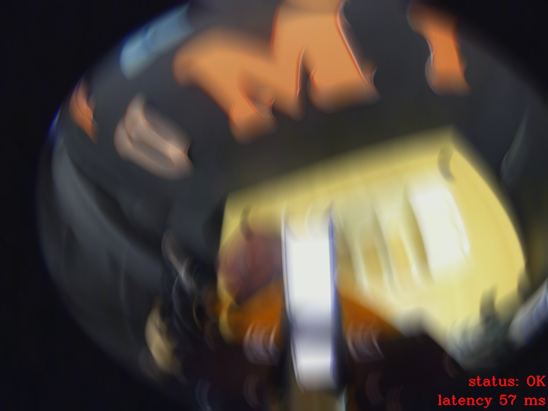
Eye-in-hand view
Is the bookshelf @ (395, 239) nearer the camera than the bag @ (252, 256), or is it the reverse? the bookshelf
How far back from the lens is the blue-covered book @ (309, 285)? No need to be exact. roughly 10 cm
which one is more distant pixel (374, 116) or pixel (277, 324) pixel (374, 116)
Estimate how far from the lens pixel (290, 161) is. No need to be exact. roughly 58 cm
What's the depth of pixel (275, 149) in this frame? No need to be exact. roughly 52 cm
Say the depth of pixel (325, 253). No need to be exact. roughly 11 cm
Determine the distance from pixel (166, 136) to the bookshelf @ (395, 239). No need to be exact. roughly 74 cm
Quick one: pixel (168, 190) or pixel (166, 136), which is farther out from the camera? pixel (168, 190)
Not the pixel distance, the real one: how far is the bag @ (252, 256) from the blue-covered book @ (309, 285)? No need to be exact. roughly 48 cm
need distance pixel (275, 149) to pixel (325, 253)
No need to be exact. roughly 47 cm
